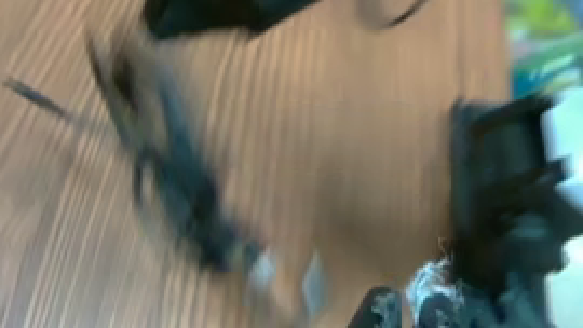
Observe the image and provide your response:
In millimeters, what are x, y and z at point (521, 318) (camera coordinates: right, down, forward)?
(156, 105, 473)

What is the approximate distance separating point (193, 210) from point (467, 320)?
21.0 cm

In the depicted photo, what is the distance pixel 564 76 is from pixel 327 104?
2.293 ft

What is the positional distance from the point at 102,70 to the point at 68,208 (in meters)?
0.128

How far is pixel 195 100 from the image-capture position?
60.0cm

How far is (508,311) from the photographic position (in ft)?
1.556

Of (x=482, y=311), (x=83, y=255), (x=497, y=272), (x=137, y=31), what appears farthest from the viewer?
(x=137, y=31)

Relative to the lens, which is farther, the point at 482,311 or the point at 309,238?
the point at 309,238

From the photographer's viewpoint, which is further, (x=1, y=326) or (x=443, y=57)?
(x=443, y=57)

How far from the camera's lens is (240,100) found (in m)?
0.602

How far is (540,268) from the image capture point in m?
0.404

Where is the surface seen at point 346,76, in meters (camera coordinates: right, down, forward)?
(0.050, -0.078, 0.626)

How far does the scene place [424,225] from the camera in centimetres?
54.9

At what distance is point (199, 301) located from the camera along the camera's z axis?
1.670 ft

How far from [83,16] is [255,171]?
0.714ft

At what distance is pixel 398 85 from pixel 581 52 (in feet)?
2.017

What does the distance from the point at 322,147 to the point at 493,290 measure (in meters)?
0.185

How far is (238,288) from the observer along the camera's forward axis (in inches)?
20.26

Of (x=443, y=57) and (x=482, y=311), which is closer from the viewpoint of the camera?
(x=482, y=311)

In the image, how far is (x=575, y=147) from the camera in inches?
14.27

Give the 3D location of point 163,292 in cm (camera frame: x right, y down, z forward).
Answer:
(-8.3, 8.5, 51.1)

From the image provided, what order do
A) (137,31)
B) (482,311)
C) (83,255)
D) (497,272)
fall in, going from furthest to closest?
(137,31), (83,255), (482,311), (497,272)

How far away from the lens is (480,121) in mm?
424
